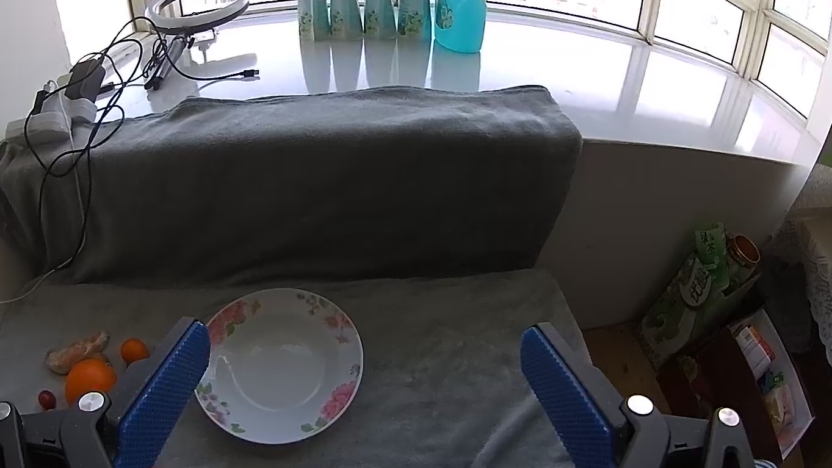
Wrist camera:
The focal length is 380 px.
Q: If you measured straight from the big orange at (90, 374) to the grey blanket roll at (385, 182) with a ruler, what would you get (millimeters)?
A: Around 386 mm.
Q: What's the actual width across the grey blanket roll at (385, 182) (millimeters)?
A: Around 225 mm.
Q: What's the camera depth reading for the grey blanket roll at (385, 182) (millimeters)?
A: Around 392 mm.
